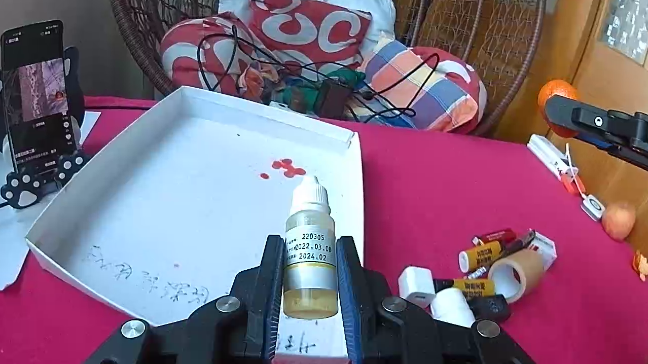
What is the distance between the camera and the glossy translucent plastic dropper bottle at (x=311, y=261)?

Estimated at 107 mm.

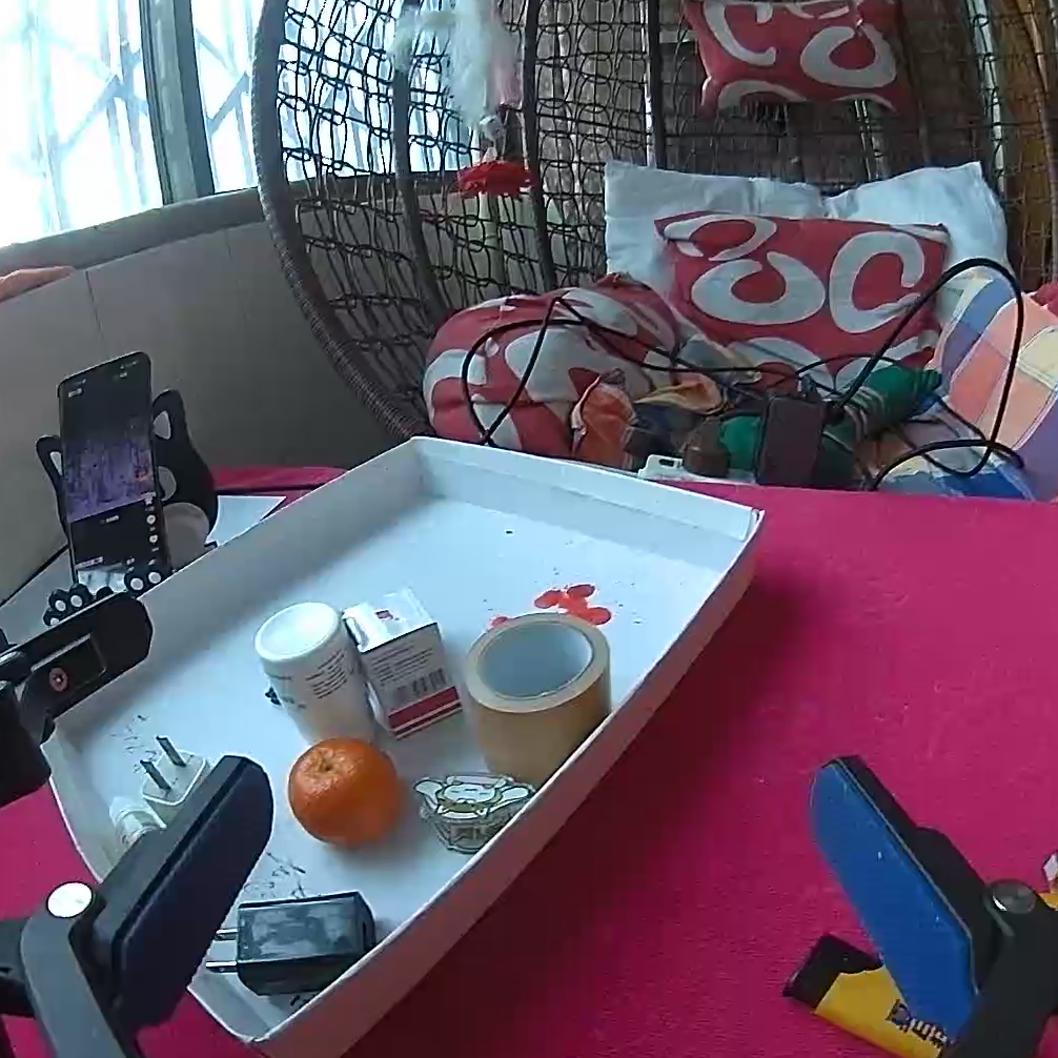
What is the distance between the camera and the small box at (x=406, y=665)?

Estimated at 244 mm.

